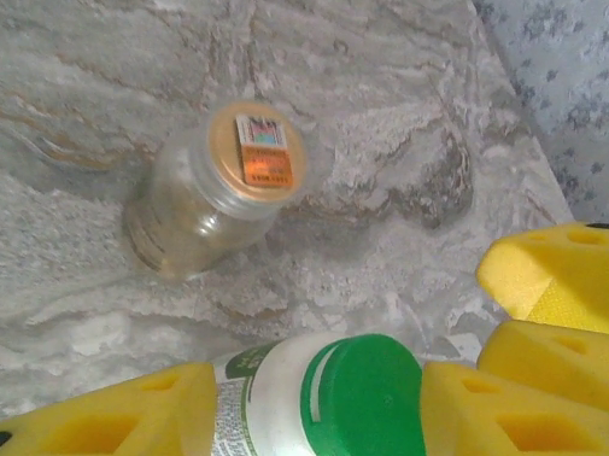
If the jar located at 223,192 were nudged slightly leftward in the image, would it get farther sideways from the bottle located at 318,409?
Answer:
yes
To help someone find the bottle located at 318,409, should I tell them to look right of the jar located at 223,192 in the image?
Answer:
yes
